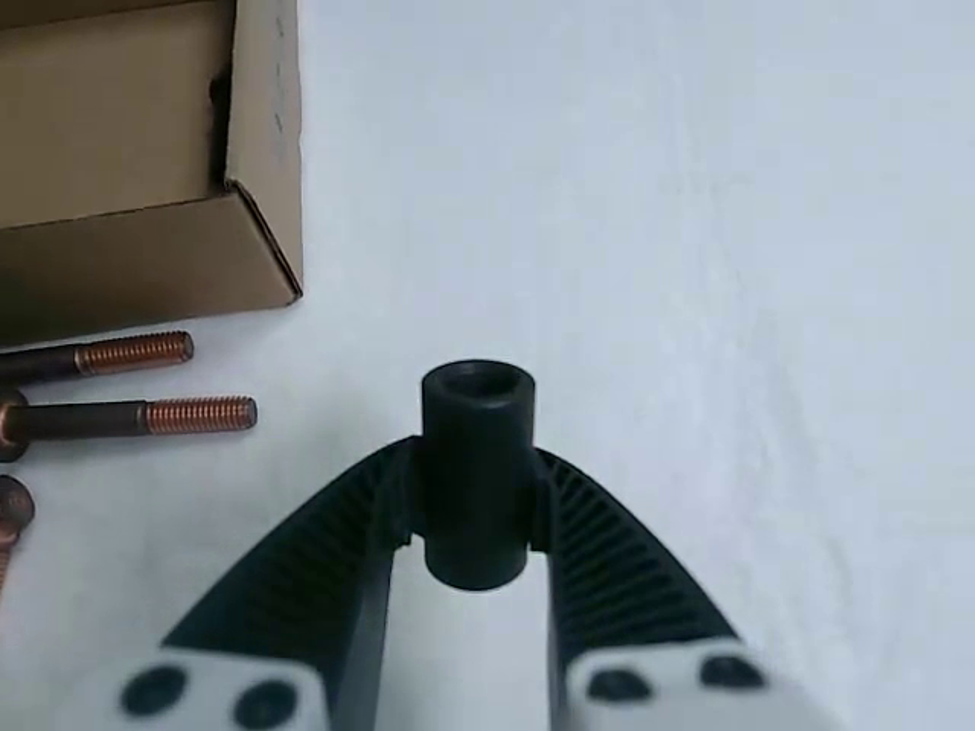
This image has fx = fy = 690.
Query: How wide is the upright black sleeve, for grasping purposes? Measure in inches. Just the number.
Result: 0.8
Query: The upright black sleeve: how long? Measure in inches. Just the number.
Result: 1.6
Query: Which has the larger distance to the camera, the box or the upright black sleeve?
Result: box
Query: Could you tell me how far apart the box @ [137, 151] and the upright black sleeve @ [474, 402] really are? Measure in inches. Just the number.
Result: 7.2
